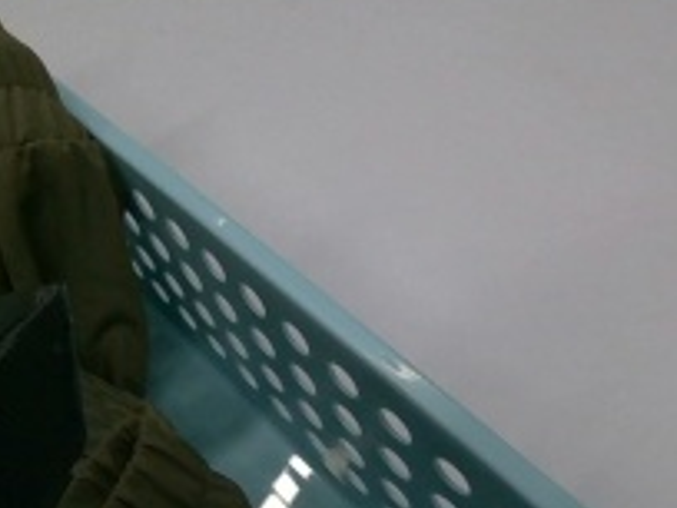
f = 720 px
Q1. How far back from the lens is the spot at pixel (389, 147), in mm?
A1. Estimated at 285 millimeters.

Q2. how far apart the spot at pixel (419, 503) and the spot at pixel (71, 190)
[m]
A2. 0.108 meters or so.

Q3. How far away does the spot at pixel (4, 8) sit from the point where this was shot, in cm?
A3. 38.2 centimeters, roughly.

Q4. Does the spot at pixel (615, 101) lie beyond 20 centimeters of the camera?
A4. Yes.

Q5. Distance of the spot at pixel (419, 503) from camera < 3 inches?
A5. No.

